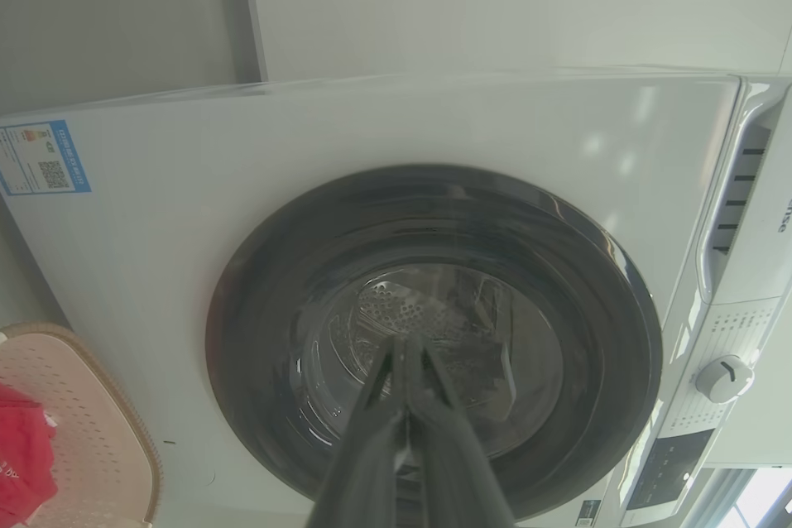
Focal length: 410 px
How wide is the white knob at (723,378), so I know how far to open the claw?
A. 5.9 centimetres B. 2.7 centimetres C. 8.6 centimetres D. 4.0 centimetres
A
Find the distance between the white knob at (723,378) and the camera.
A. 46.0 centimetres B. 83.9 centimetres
A
